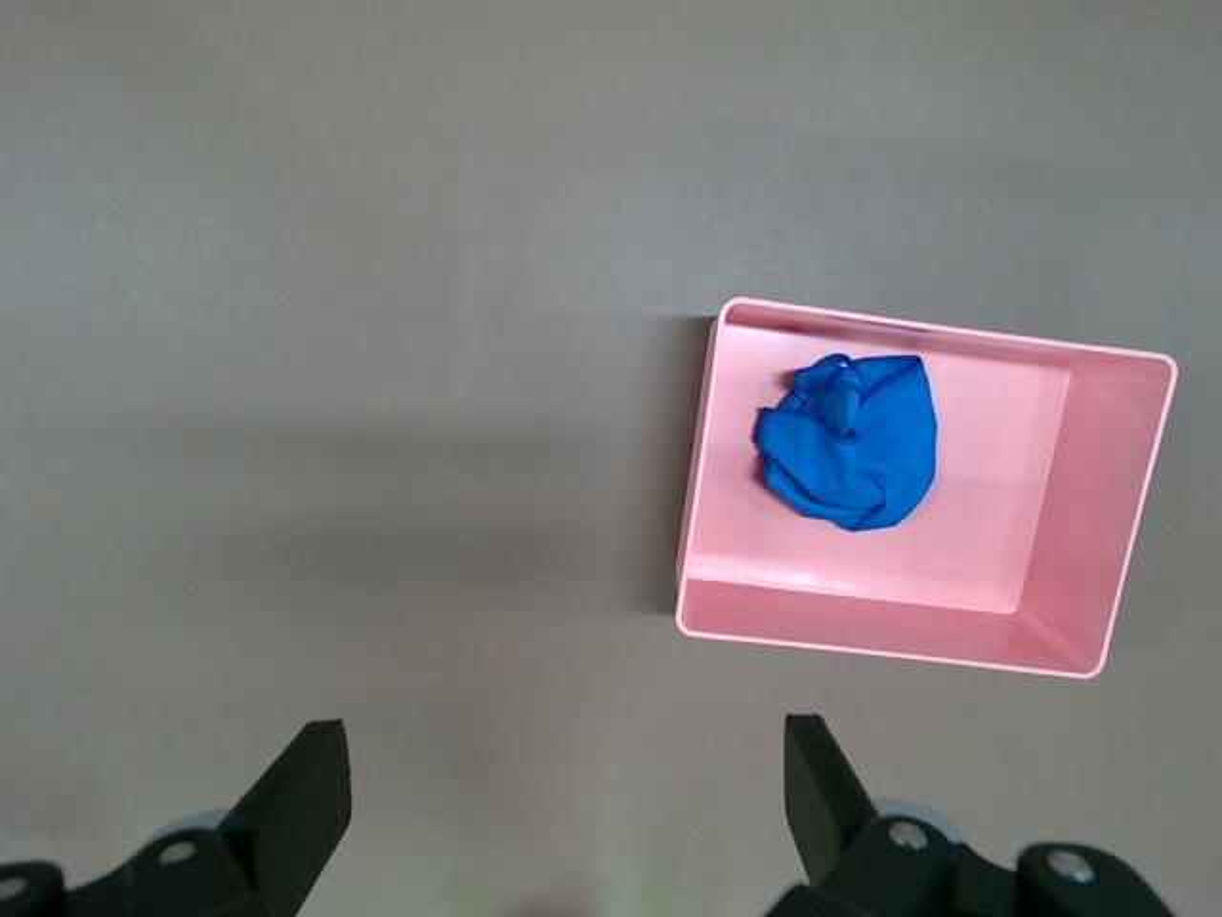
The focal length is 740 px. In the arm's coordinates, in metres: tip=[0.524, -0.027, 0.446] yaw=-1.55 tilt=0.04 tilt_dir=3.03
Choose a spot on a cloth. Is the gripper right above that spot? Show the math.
Cloth: at (846, 444)
Where the gripper would land: (599, 448)
Error right in the picture: about 0.185 m
Error up in the picture: about 0.009 m
Picture right, in the arm's axes = (cos(yaw), sin(yaw)) = (cos(-1.55), sin(-1.55)) = (0.021, -1.000)
Picture up, in the arm's axes = (-sin(yaw), cos(yaw)) = (1.000, 0.021)
Move = error right * picture right + error up * picture up = 0.185 * (0.021, -1.000) + 0.009 * (1.000, 0.021) = (0.013, -0.185) m
New position = tip + move = (0.524, -0.027) + (0.013, -0.185) = (0.537, -0.212) m
Length of the move = sqrt(0.013^2 + (-0.185)^2) = 0.185 m
Lined up (within 0.02 m)? 0.185 >= 0.02, so no
